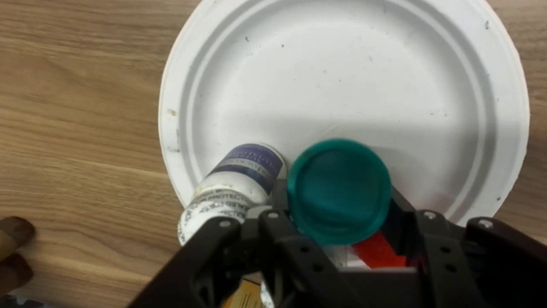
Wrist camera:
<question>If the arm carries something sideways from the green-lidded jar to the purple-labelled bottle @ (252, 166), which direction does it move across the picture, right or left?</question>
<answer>Left</answer>
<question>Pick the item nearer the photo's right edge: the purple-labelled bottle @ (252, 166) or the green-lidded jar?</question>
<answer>The green-lidded jar</answer>
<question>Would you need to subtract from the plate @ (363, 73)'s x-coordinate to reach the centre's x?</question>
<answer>Yes</answer>
